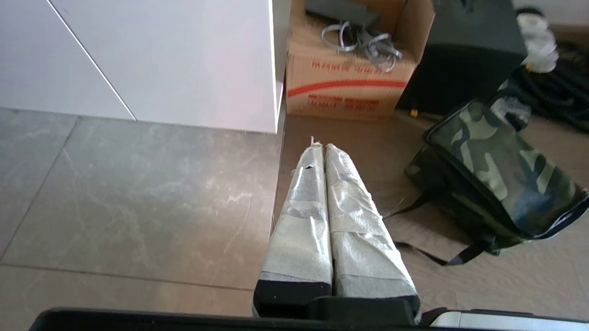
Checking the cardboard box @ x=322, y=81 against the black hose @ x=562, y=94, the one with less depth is the cardboard box.
